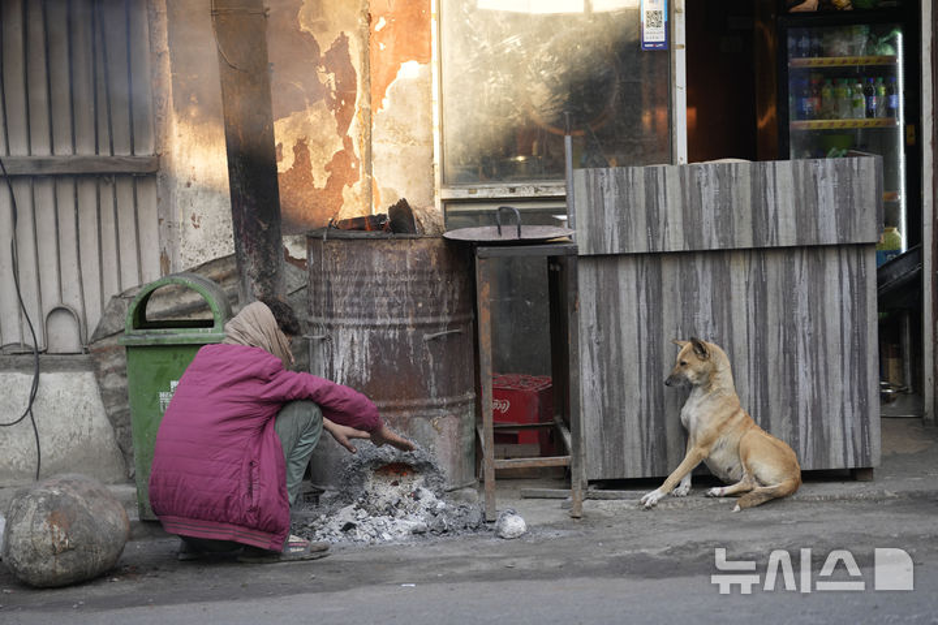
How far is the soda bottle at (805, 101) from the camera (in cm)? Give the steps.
Edges: (804, 78), (806, 120)
Real size: about 36.8 cm
Apparent size = sqrt((806 - 804)^2 + (120 - 78)^2) = 42 px
Focal length: about 2300 px
Distance = focal length * real size / apparent size = 2300 * 36.8 / 42 = 2015.2 cm
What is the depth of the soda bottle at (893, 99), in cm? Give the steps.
Edges: (893, 77), (893, 117)
Real size: about 34.5 cm
Apparent size = 117 - 77 = 40 px
Distance = focal length * real size / apparent size = 2300 * 34.5 / 40 = 1983.8 cm
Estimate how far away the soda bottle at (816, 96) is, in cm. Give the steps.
Edges: (816, 74), (814, 119)
Real size: about 39.0 cm
Apparent size = sqrt((816 - 814)^2 + (119 - 74)^2) = 45 px
Distance = focal length * real size / apparent size = 2300 * 39.0 / 45 = 1993.3 cm
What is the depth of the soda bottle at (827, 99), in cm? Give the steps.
Edges: (826, 78), (827, 119)
Real size: about 35.4 cm
Apparent size = sqrt((827 - 826)^2 + (119 - 78)^2) = 41 px
Distance = focal length * real size / apparent size = 2300 * 35.4 / 41 = 1985.9 cm
